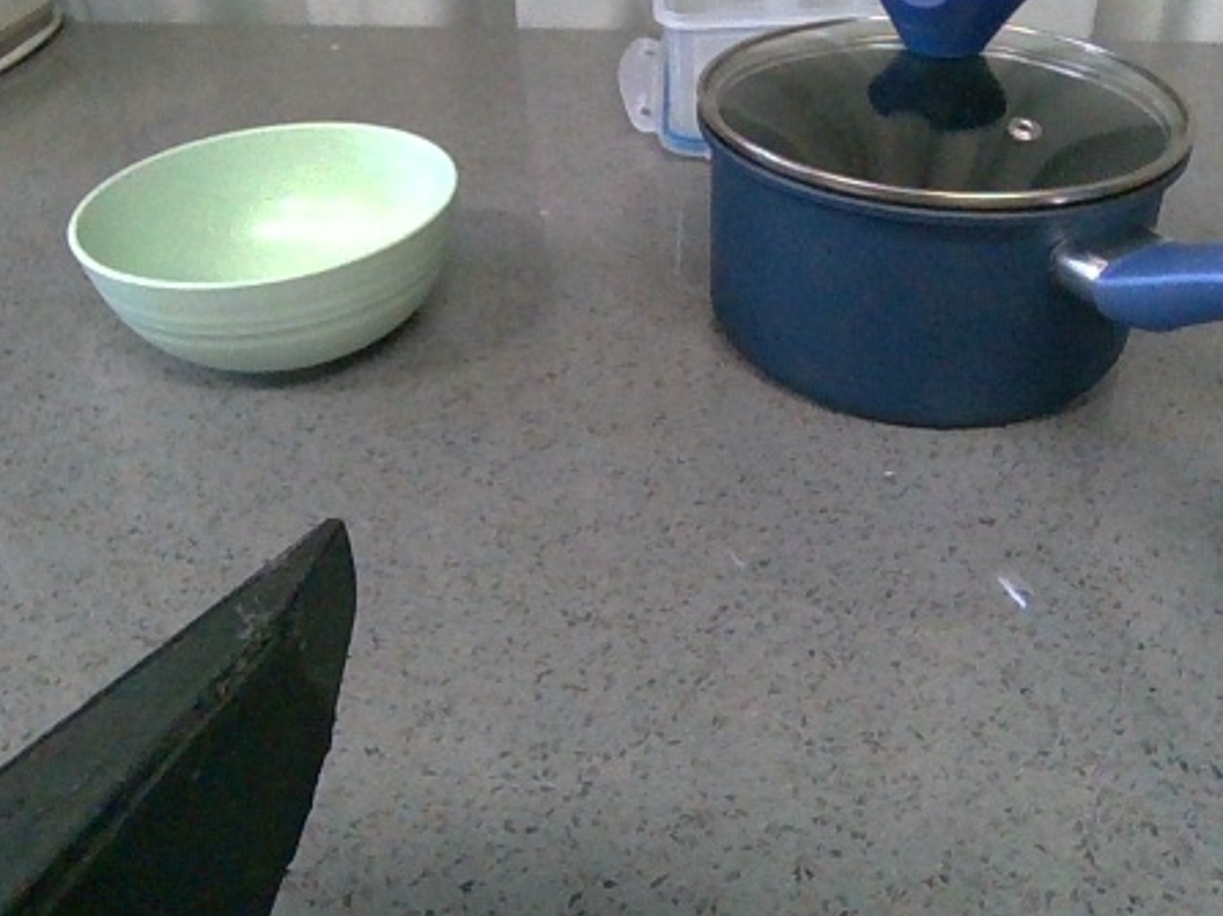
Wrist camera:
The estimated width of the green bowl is 122 millimeters.
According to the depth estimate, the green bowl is 444 millimeters from the camera.
